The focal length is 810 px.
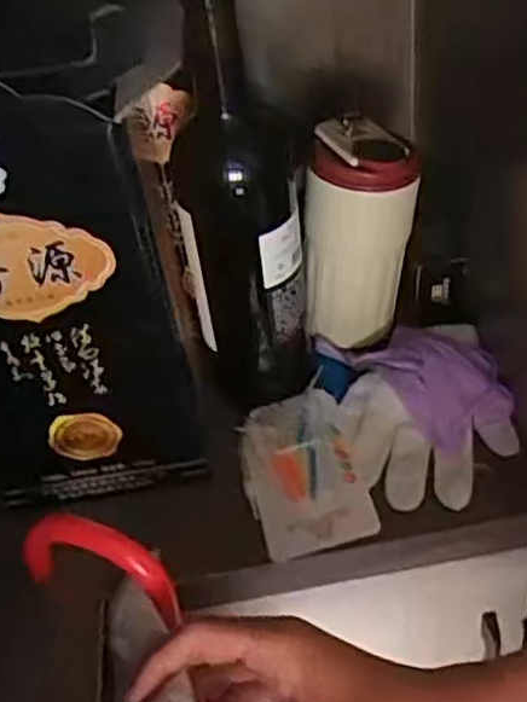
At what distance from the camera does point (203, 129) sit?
505mm

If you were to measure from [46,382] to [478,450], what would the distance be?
0.279 meters

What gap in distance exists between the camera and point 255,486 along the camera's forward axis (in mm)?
526

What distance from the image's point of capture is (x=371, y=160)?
0.512m

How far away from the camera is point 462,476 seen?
0.513 m

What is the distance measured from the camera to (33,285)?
41.8cm

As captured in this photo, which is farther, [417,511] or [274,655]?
[417,511]

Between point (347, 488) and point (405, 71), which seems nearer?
point (347, 488)

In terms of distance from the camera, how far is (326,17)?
59.8 cm

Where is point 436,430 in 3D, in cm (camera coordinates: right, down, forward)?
(11.4, 5.2, 53.0)

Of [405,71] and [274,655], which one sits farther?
[405,71]

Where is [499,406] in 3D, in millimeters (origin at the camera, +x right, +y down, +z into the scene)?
(156, 37, 530)

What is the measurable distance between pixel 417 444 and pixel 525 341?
126 mm

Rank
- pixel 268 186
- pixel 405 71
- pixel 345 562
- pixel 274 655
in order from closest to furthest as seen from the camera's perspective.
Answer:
1. pixel 274 655
2. pixel 268 186
3. pixel 345 562
4. pixel 405 71

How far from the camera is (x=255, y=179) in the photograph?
0.454 meters

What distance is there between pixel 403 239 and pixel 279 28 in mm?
207

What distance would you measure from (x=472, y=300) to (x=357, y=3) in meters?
0.238

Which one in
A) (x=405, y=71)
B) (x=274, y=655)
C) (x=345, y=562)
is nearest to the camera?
(x=274, y=655)

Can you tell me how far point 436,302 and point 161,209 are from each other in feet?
0.716

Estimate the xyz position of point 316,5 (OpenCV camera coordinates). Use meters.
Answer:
(0.039, -0.261, 0.588)

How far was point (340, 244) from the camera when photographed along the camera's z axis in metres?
0.548

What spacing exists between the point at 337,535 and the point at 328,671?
0.111 meters

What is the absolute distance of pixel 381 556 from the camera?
503 mm
